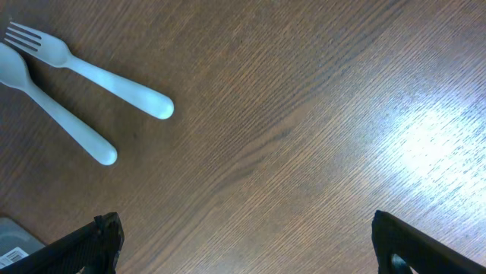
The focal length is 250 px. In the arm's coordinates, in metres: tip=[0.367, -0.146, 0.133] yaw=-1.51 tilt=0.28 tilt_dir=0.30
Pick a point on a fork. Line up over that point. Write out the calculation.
Fork: at (51, 52)
Where the gripper would land: (251, 150)
Error right in the image ≈ -0.184 m
Error up in the image ≈ 0.088 m
Image right, in the arm's axes = (cos(yaw), sin(yaw)) = (cos(-1.51), sin(-1.51)) = (0.061, -0.998)
Image up, in the arm's axes = (-sin(yaw), cos(yaw)) = (0.998, 0.061)
Move = error right · image right + error up · image up = -0.184 · (0.061, -0.998) + 0.088 · (0.998, 0.061) = (0.077, 0.189) m
Goal = tip + move = (0.367, -0.146) + (0.077, 0.189) = (0.444, 0.043) m
Length of the move = √(0.077² + 0.189²) = 0.204 m
Lined up before the move (within 0.02 m)? 0.204 ≥ 0.02, so no
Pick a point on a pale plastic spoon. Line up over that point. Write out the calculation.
Pale plastic spoon: at (14, 72)
Where the gripper would land: (251, 150)
Error right in the image ≈ -0.222 m
Error up in the image ≈ 0.070 m
Image right, in the arm's axes = (cos(yaw), sin(yaw)) = (cos(-1.51), sin(-1.51)) = (0.061, -0.998)
Image up, in the arm's axes = (-sin(yaw), cos(yaw)) = (0.998, 0.061)
Move = error right · image right + error up · image up = -0.222 · (0.061, -0.998) + 0.070 · (0.998, 0.061) = (0.056, 0.226) m
Goal = tip + move = (0.367, -0.146) + (0.056, 0.226) = (0.423, 0.080) m
Length of the move = √(0.056² + 0.226²) = 0.233 m
Lined up before the move (within 0.02 m)? 0.233 ≥ 0.02, so no
